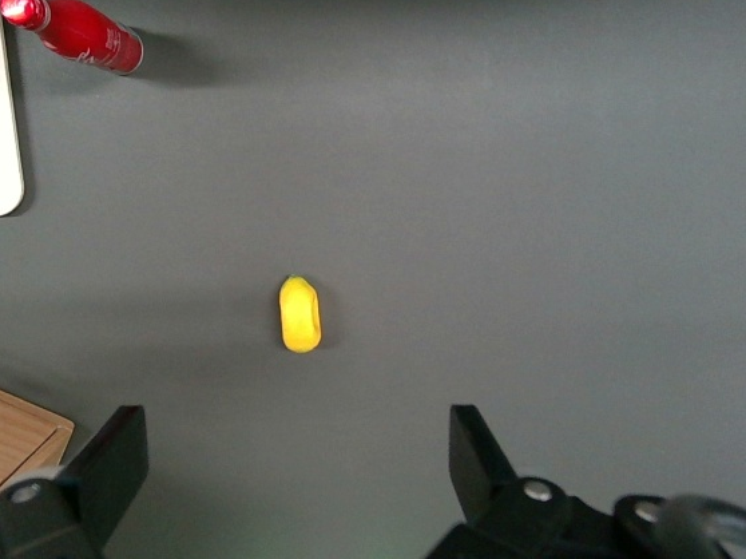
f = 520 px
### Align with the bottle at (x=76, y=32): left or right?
Left

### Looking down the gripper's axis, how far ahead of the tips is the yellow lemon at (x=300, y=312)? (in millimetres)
397 millimetres

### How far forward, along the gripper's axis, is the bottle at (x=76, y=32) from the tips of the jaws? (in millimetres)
292 millimetres

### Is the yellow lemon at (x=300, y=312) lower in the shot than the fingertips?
No

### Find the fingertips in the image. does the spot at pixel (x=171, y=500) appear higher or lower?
Lower

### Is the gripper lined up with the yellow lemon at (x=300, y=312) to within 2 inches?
No

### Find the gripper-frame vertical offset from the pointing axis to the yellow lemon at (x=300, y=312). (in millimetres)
Down: 78 millimetres

